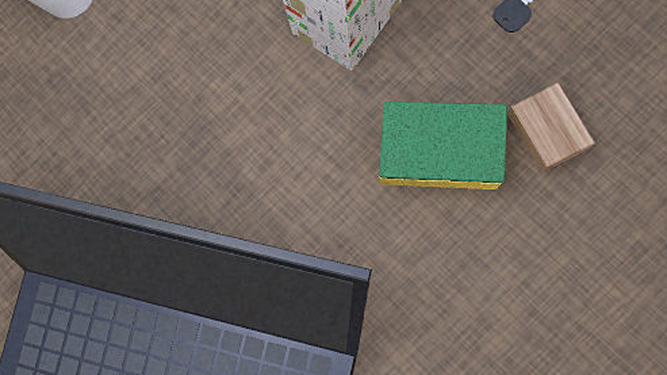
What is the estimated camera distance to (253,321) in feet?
1.920

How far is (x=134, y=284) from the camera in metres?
0.579

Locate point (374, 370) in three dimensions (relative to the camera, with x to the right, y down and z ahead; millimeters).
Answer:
(33, 150, 614)

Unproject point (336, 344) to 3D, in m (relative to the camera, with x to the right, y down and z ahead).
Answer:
(0.002, 0.123, 0.583)

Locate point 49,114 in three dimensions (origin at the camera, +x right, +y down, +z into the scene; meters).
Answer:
(-0.263, -0.068, 0.671)

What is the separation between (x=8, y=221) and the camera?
1.682 ft

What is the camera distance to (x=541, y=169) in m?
0.631

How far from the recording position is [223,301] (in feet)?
1.821

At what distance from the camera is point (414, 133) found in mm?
613

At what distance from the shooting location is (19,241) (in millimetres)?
552

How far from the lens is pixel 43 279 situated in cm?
63.1

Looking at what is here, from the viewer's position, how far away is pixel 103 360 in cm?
61.5
